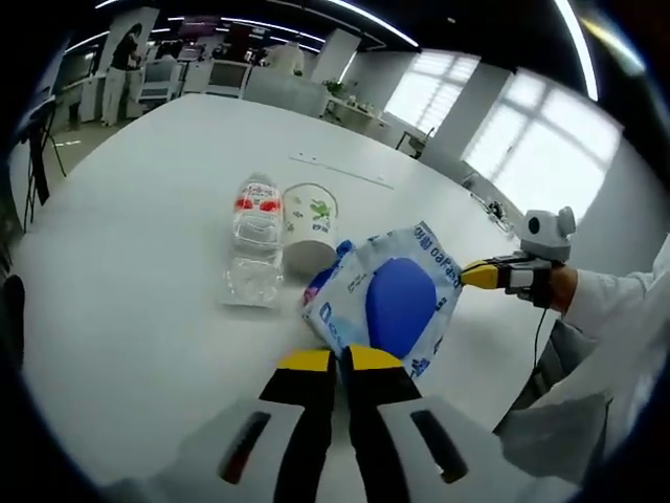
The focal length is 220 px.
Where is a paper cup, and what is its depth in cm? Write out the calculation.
Position in the image: (310, 206)
Endpoints: (310, 183), (310, 275)
Size in pixels = 275 − 183 = 92 px
Actual size ≈ 10.1 cm
Distance from the camera = focal length × actual size / size in pixels = 220 × 10.1 / 92 = 24.2 cm
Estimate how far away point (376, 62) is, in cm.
425.1
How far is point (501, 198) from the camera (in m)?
1.967
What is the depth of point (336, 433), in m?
0.128
